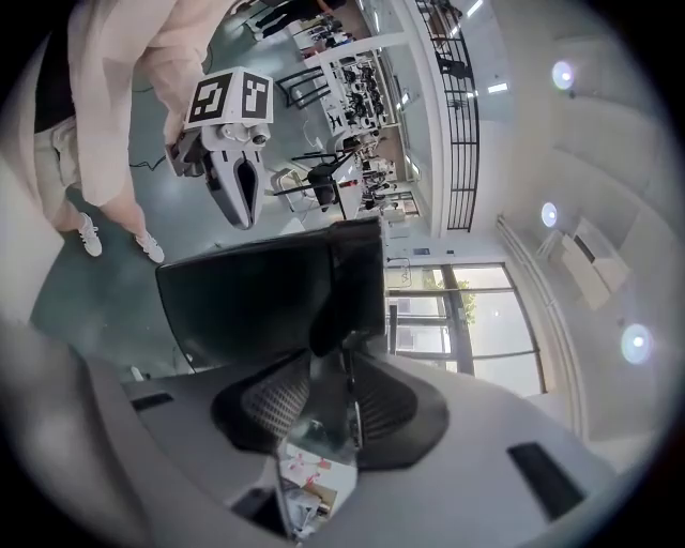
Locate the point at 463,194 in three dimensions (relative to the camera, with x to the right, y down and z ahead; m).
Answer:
(3.621, -2.138, 3.563)

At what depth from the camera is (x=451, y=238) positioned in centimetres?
429.0

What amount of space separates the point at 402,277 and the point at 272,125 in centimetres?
439.1

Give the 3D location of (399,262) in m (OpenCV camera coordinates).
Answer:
(1.904, -0.228, 4.526)

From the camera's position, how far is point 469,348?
2.55 metres

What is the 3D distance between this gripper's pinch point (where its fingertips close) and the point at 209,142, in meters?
0.22

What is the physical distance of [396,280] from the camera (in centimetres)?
435.1

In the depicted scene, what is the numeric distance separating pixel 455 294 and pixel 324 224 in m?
3.56

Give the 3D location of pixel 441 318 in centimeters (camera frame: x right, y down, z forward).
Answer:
(246.2, 110.5, 324.7)

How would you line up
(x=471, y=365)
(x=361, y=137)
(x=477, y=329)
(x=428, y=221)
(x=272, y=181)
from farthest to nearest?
(x=428, y=221)
(x=361, y=137)
(x=477, y=329)
(x=471, y=365)
(x=272, y=181)

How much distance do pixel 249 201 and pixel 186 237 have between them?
43.40 inches

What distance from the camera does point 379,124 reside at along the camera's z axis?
2906 mm

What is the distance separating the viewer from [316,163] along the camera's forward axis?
2.64 meters

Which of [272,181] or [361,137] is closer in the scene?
[272,181]

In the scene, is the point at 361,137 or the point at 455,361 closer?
the point at 455,361

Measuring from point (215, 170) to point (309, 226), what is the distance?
7.686 ft

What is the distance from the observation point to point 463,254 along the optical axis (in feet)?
12.49

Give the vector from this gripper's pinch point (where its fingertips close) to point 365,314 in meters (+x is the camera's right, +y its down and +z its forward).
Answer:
(0.025, -0.027, -0.015)

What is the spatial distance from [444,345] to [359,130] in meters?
5.26

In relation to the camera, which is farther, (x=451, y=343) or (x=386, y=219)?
(x=386, y=219)

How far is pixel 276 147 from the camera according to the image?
1702mm

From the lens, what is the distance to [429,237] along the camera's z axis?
4611 millimetres

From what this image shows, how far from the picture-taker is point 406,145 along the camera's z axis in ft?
18.77

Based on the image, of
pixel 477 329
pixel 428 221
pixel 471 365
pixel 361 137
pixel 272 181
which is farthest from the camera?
pixel 428 221

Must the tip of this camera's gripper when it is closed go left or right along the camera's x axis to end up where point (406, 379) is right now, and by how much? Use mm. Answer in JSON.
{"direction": "right", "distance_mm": 47}

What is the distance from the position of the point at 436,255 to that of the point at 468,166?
2.56 metres

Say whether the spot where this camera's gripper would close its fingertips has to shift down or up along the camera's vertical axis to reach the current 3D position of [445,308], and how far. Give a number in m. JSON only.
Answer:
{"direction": "down", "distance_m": 0.862}
